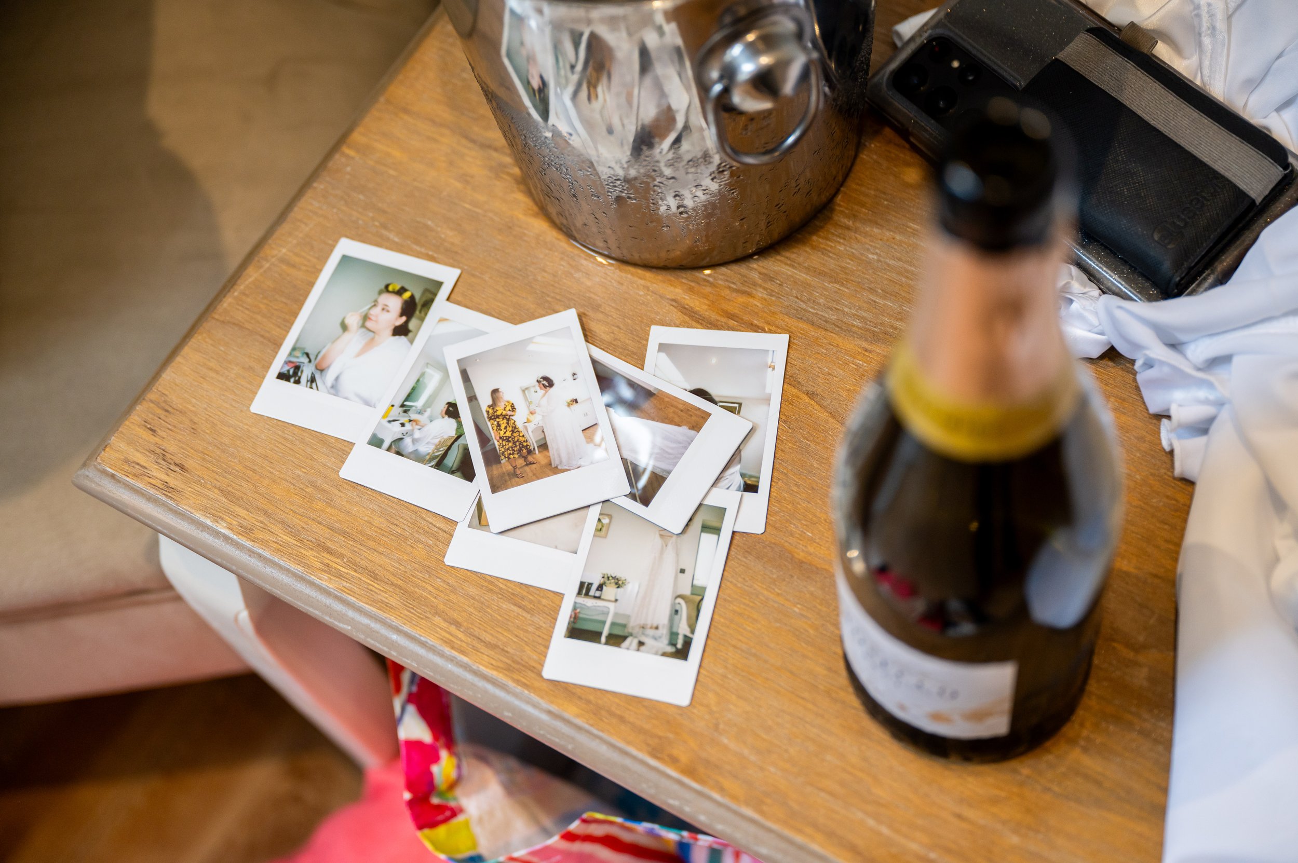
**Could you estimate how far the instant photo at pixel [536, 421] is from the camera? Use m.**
0.531 m

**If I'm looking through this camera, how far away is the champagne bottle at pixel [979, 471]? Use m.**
0.364 m

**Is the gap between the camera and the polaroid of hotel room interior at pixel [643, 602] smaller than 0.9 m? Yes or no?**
Yes

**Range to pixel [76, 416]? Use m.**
0.683 m

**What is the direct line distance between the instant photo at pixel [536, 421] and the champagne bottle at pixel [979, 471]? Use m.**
0.219 m

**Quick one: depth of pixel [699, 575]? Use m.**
0.490 m

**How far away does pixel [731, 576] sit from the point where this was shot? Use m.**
0.487 m

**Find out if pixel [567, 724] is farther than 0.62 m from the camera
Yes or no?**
No

